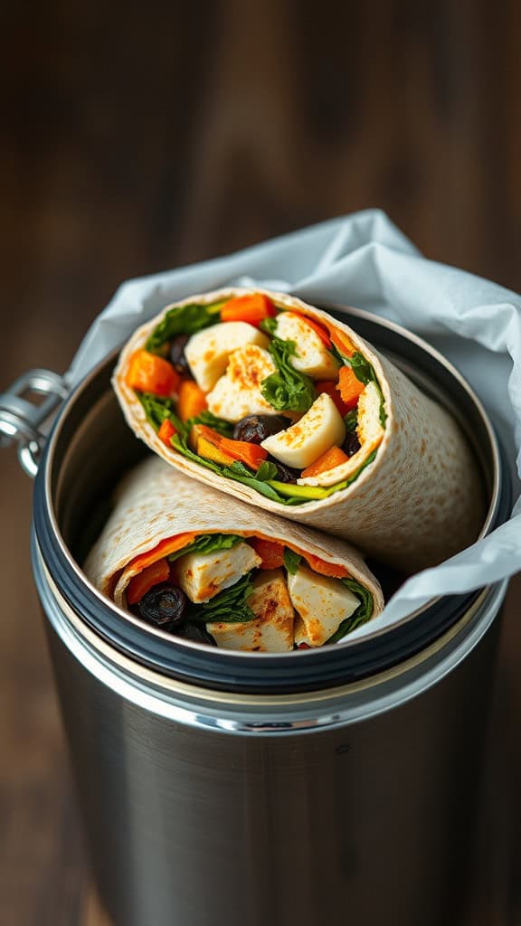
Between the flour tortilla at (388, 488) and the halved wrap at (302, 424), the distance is 2 cm.
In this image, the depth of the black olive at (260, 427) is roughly 37 cm.
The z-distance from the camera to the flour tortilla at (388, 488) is 36 cm.
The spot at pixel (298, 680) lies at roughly 33 cm from the camera.
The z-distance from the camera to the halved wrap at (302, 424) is 36 cm.
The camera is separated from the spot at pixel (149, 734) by 35 cm.
